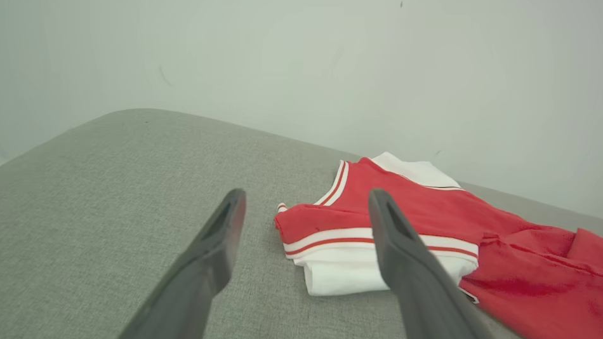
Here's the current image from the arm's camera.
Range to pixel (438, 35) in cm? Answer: about 53.8 cm
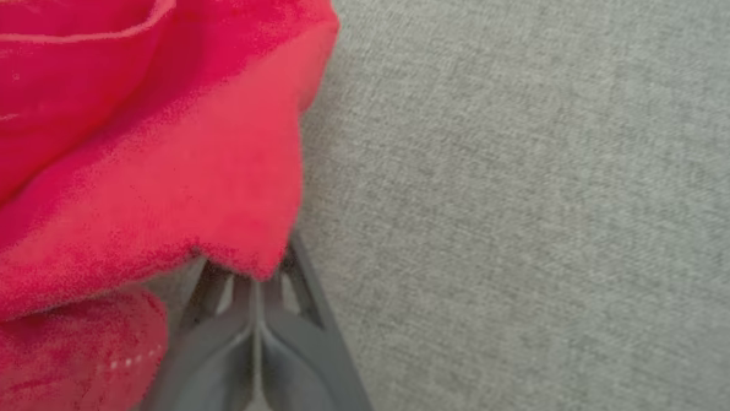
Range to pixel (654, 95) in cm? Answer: about 17.0 cm
